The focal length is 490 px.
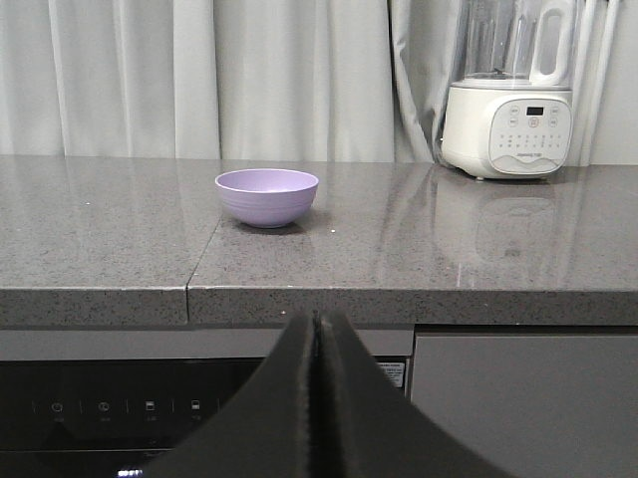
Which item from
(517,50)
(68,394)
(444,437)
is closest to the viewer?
(444,437)

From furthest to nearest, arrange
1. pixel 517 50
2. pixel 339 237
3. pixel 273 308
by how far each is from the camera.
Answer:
pixel 517 50, pixel 339 237, pixel 273 308

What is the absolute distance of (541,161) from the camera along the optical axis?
0.903 metres

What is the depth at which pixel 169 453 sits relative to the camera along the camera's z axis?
64 millimetres

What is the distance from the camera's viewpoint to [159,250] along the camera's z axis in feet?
1.850

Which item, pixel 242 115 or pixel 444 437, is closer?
pixel 444 437

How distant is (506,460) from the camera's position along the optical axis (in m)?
0.576

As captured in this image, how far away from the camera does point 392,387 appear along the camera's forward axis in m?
0.084

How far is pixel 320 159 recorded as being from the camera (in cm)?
110.2

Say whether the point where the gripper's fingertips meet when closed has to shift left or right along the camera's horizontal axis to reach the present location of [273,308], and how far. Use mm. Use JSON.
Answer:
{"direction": "left", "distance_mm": 45}

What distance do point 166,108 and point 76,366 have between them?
67.6 centimetres

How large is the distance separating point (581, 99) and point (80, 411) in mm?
1085

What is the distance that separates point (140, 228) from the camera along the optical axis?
634 millimetres

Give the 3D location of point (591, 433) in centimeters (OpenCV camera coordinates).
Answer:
(30.6, 23.8, 56.5)

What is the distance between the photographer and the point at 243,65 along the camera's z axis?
1.050 meters

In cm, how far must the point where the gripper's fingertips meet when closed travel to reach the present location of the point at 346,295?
36.7

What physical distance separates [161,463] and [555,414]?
0.597m

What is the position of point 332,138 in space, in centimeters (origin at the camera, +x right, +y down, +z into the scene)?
(2.9, -18.7, 110.1)

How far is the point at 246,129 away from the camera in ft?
3.557

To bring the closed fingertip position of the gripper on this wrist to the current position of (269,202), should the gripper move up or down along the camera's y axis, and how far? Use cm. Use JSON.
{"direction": "up", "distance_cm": 5.5}

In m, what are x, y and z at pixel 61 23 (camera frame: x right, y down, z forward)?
(-0.505, -0.392, 0.982)

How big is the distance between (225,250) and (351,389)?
19.52 inches

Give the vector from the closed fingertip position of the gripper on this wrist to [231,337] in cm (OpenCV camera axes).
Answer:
(-8.9, 8.6, 38.8)

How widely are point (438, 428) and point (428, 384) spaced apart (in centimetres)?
49.9

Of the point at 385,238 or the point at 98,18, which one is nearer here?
the point at 385,238

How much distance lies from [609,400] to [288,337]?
0.579 metres

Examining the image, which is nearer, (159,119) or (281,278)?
(281,278)
